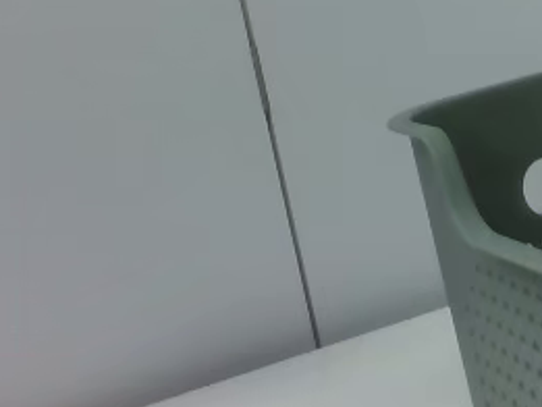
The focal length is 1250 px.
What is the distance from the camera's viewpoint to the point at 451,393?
754mm

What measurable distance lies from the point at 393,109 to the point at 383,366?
0.625ft

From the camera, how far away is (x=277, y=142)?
885 mm

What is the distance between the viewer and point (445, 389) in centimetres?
76.4

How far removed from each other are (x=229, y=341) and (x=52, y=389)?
12.3 cm

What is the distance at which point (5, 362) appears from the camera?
864 mm

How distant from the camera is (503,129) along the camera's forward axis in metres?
0.551

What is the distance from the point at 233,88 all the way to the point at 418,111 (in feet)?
1.154

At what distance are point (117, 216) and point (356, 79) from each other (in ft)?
0.630

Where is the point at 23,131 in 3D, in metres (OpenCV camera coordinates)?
(-0.161, -0.048, 0.837)

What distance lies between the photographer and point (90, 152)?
0.852 metres

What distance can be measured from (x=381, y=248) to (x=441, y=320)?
7.2cm

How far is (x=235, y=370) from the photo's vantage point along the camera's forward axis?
90.9 centimetres

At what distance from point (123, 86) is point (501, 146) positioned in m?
0.361

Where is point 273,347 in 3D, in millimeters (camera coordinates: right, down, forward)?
(2, 103, 913)

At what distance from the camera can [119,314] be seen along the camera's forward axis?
87.9cm

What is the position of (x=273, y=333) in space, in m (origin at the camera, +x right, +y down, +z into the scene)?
(0.002, 0.092, 0.911)

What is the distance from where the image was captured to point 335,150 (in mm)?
897
